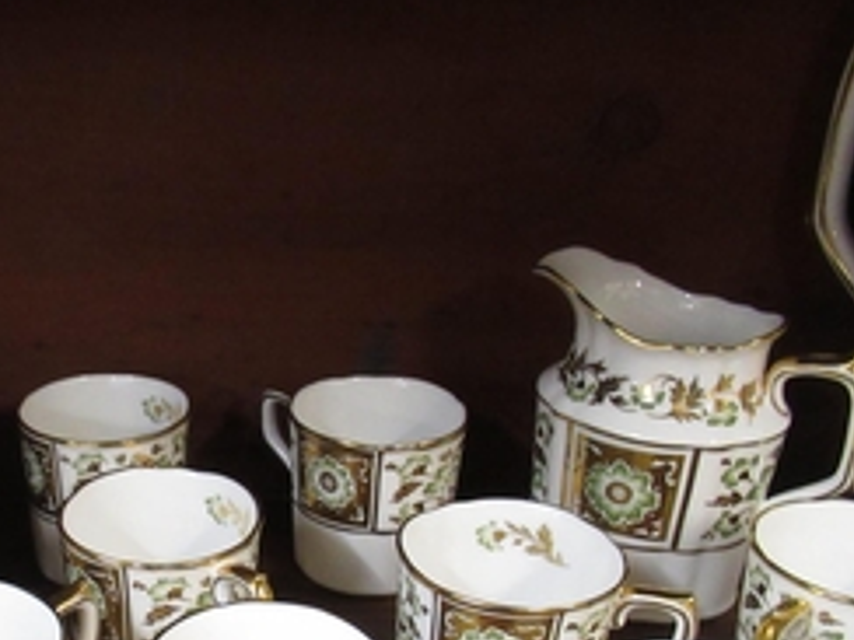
Give me the range from the camera to the porcelain jug @ (677, 421). In m, please. From the look of it, the porcelain jug @ (677, 421) is 0.595 m from the camera.
